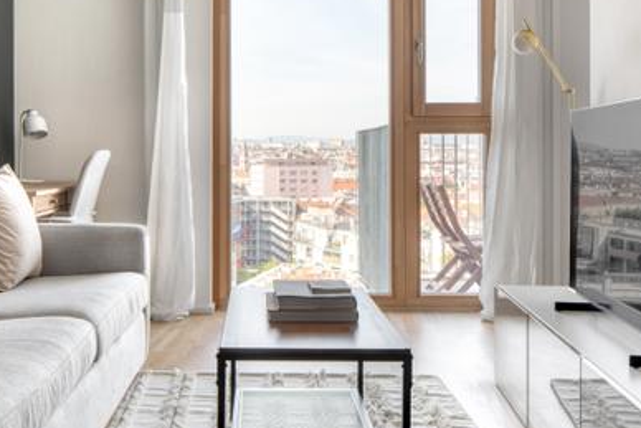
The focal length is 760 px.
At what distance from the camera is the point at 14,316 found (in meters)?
2.35

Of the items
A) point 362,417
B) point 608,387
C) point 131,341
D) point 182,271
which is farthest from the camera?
point 182,271

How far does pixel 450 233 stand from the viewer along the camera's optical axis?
188 inches

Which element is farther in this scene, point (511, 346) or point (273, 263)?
point (273, 263)

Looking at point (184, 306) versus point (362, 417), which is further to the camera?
point (184, 306)

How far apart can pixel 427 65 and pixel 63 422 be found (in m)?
3.30

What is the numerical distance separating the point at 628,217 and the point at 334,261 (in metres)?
2.49

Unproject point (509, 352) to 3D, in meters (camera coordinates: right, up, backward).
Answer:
(0.71, -0.52, -3.02)

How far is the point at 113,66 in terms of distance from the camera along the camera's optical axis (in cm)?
446

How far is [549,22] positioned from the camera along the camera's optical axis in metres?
4.49

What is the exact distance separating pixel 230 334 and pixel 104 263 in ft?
4.07

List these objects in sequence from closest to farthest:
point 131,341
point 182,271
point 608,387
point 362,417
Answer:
point 608,387
point 362,417
point 131,341
point 182,271

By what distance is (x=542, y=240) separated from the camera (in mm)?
4587

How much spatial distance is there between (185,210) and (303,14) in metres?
1.43

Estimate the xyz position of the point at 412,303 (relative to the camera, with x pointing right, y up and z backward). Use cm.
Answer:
(54, -53, -475)

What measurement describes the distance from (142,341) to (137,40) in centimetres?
204

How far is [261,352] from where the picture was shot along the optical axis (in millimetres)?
1915

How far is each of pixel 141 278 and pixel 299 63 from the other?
2012 millimetres

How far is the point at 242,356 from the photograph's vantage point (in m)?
1.92

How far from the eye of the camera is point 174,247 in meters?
4.37

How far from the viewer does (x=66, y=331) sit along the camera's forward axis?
84.9 inches

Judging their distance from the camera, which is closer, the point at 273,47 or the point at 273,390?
the point at 273,390

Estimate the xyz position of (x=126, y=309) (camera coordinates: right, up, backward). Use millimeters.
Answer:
(-720, -353, -2786)
